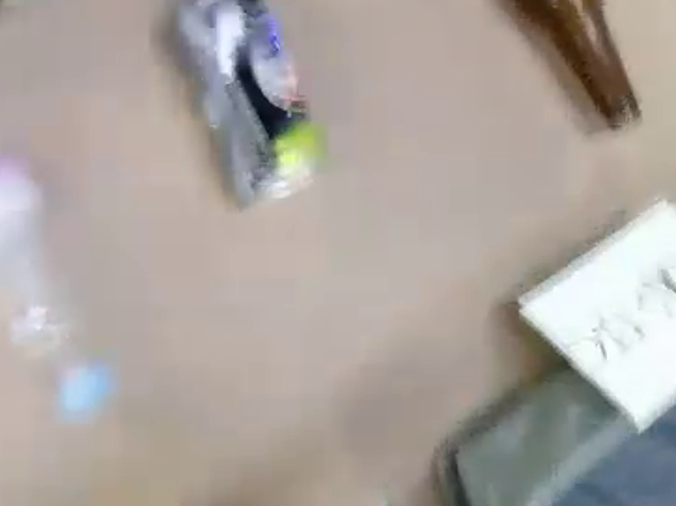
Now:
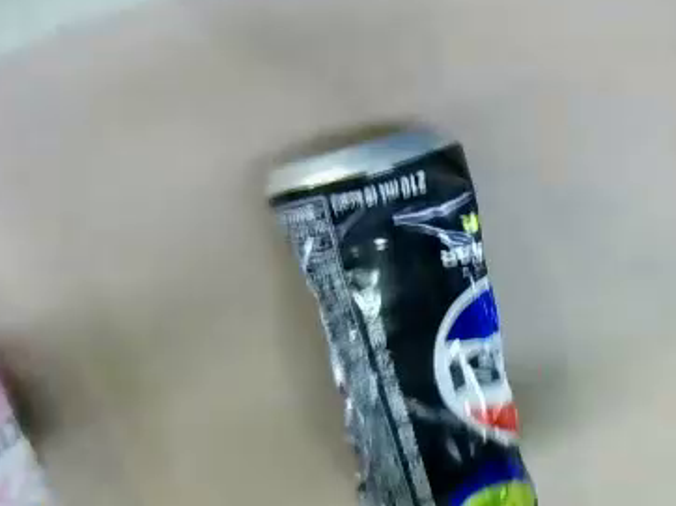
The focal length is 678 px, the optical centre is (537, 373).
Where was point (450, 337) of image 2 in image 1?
[259, 59]
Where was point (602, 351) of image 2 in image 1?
[359, 92]
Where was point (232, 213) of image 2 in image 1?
[144, 61]
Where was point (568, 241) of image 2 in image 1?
[323, 38]
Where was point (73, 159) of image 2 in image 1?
[55, 55]
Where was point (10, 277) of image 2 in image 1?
[22, 123]
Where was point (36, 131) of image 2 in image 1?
[32, 47]
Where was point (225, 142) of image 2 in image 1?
[135, 29]
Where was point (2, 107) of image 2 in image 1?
[11, 40]
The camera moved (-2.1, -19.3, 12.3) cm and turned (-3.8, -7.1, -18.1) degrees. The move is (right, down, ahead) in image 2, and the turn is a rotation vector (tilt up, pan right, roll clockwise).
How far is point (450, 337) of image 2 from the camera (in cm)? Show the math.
Match in image 1: (259, 59)
Lens distortion: too large to triangulate
Estimated depth ≈ 16.6 cm
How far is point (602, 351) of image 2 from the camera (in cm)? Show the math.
Match in image 1: (359, 92)
Lens distortion: too large to triangulate
Estimated depth ≈ 22.7 cm
